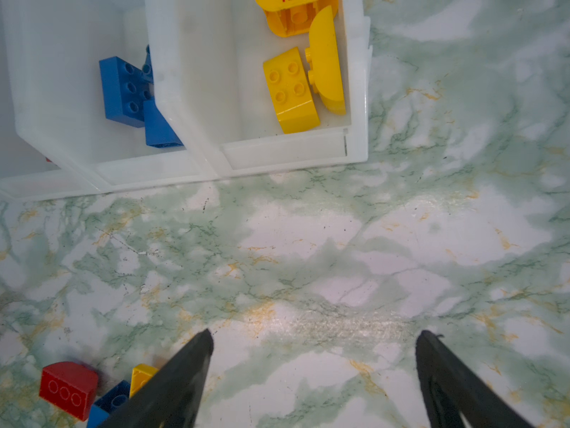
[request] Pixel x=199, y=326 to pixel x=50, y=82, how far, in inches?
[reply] 8.9
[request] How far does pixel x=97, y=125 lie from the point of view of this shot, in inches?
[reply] 8.9
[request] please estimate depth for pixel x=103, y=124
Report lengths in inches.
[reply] 9.1
